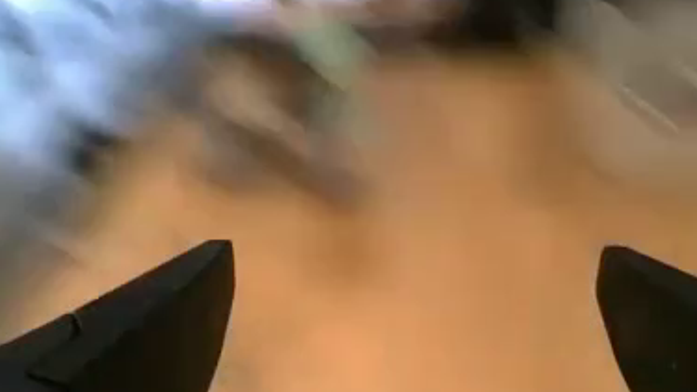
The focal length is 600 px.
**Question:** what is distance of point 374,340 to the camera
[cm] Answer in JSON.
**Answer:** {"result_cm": 41.4}

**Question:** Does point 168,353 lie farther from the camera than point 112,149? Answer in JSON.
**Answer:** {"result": false}

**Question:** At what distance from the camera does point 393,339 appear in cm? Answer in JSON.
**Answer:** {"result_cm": 41.2}

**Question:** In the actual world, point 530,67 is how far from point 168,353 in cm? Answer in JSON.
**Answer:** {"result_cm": 57.6}

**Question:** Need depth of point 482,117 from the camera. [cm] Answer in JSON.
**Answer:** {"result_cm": 55.9}

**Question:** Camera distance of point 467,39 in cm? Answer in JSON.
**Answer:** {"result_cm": 65.8}

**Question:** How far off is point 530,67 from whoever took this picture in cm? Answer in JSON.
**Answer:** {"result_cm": 59.8}

